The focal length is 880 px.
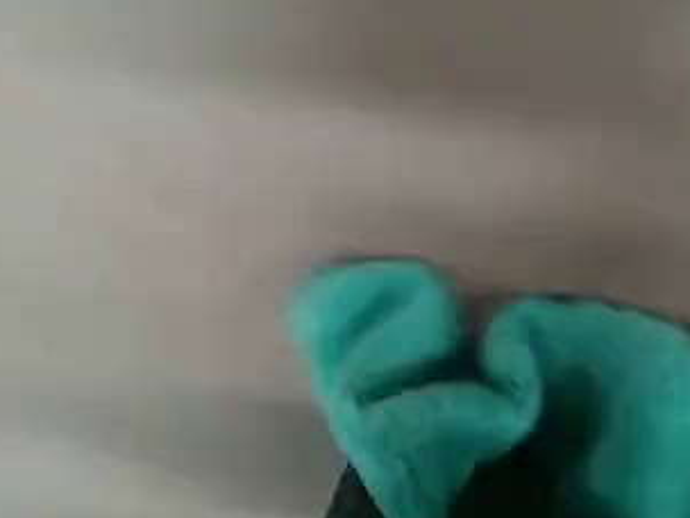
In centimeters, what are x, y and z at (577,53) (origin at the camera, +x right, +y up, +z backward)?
(3.6, 3.2, -13.3)

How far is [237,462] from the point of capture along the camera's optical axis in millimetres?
185

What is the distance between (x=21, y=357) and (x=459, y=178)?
0.097 metres

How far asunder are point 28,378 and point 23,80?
62 millimetres

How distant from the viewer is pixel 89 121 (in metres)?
0.160

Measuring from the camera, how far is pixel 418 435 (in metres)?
0.133

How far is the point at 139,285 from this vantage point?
172 millimetres

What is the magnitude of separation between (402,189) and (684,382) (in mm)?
57

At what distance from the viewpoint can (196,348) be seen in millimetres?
175

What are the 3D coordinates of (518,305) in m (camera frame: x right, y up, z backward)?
(0.030, -0.008, -0.148)

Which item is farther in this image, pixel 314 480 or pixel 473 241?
pixel 314 480

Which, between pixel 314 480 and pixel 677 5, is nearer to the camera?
pixel 677 5

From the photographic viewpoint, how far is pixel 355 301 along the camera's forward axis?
0.151m

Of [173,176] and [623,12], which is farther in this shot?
[173,176]

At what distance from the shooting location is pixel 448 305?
15.1cm

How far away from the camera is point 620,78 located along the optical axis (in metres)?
0.132

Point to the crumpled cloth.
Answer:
(675,439)

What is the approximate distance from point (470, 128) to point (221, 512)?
10.0 cm
